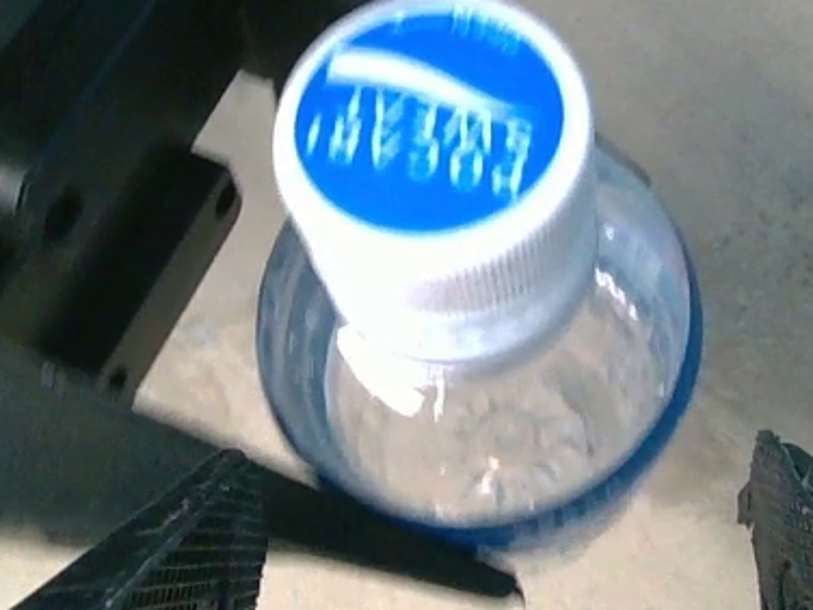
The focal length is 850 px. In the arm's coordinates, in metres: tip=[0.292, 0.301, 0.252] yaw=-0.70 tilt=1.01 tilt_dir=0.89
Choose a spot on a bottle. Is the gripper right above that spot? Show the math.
Bottle: at (478, 325)
Going straight down, the gripper lands at: (507, 510)
Offset right in the image ≈ -0.002 m
Offset up in the image ≈ 0.013 m
Image right, in the arm's axes = (cos(yaw), sin(yaw)) = (cos(-0.70), sin(-0.70)) = (0.765, -0.644)
Image up, in the arm's axes = (-sin(yaw), cos(yaw)) = (0.644, 0.765)
Move = offset right × image right + offset up × image up = -0.002 × (0.765, -0.644) + 0.013 × (0.644, 0.765) = (0.007, 0.011) m
New position = tip + move = (0.292, 0.301) + (0.007, 0.011) = (0.299, 0.312) m
Distance to move = √(0.007² + 0.011²) = 0.013 m
Lined up (within 0.02 m)? 0.013 < 0.02, so yes
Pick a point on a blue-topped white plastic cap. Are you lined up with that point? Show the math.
Blue-topped white plastic cap: at (435, 176)
Going straight down, the gripper lands at: (507, 510)
Offset right in the image ≈ -0.005 m
Offset up in the image ≈ 0.021 m
Image right, in the arm's axes = (cos(yaw), sin(yaw)) = (cos(-0.70), sin(-0.70)) = (0.765, -0.644)
Image up, in the arm's axes = (-sin(yaw), cos(yaw)) = (0.644, 0.765)
Move = offset right × image right + offset up × image up = -0.005 × (0.765, -0.644) + 0.021 × (0.644, 0.765) = (0.010, 0.019) m
New position = tip + move = (0.292, 0.301) + (0.010, 0.019) = (0.302, 0.320) m
Distance to move = √(0.010² + 0.019²) = 0.021 m
Lined up (within 0.02 m)? 0.021 ≥ 0.02, so no
